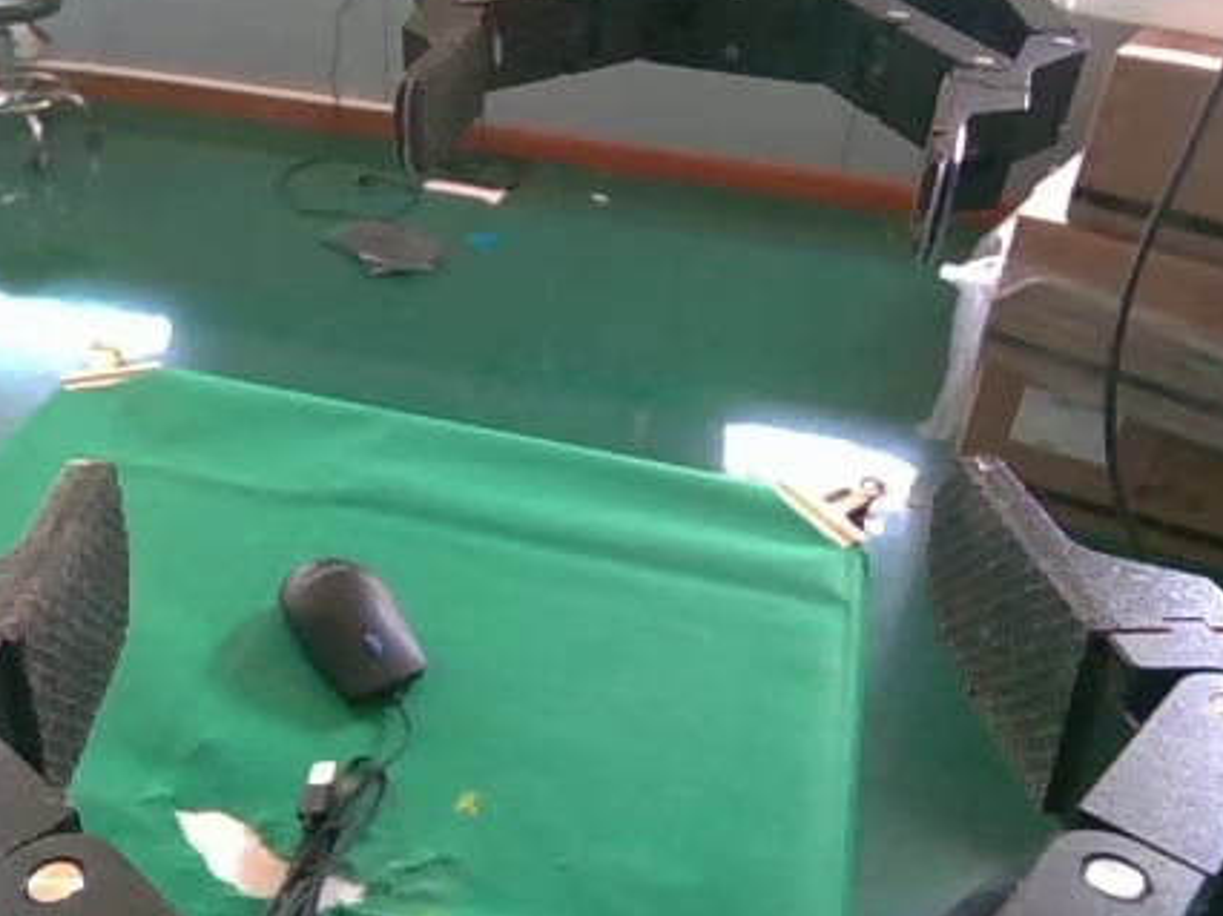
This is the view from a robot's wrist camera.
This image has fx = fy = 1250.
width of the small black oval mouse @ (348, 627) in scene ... 2.4 in.
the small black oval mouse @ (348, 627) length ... 3.6 in.
